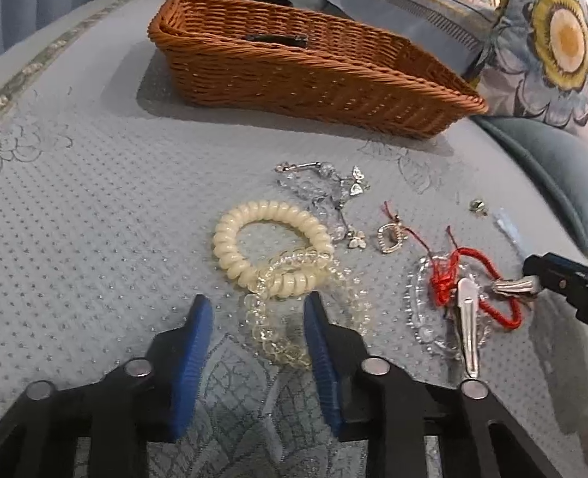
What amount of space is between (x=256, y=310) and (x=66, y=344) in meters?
0.076

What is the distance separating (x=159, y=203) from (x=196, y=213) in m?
0.020

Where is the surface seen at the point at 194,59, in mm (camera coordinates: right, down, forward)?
(-61, -113, 184)

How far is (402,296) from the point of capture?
157 millimetres

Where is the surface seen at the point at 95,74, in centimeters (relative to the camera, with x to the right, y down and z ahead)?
(-17.7, -14.9, 23.8)

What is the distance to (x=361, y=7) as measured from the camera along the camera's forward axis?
776 mm

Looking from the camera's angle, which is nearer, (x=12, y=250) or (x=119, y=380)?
(x=119, y=380)

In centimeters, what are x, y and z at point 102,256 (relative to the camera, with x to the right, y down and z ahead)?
(-8.1, 0.9, 12.7)

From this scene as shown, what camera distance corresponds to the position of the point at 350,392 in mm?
71

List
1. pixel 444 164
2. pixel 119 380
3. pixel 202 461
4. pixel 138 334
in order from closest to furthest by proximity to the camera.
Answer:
1. pixel 119 380
2. pixel 202 461
3. pixel 138 334
4. pixel 444 164

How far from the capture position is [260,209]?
0.534 feet

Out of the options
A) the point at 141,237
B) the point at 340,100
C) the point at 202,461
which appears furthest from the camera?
the point at 340,100

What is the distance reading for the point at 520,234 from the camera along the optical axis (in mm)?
237

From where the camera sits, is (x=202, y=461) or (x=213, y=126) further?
(x=213, y=126)

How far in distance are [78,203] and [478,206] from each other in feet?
0.880

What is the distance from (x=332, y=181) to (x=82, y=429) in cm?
18.2

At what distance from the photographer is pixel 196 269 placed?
13.7 centimetres

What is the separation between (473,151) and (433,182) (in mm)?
145

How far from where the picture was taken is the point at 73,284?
0.373 ft

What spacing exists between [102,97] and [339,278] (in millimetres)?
219

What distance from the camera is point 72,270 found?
118mm

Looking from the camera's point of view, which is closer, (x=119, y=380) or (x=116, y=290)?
(x=119, y=380)

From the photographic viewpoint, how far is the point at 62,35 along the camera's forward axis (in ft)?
1.021
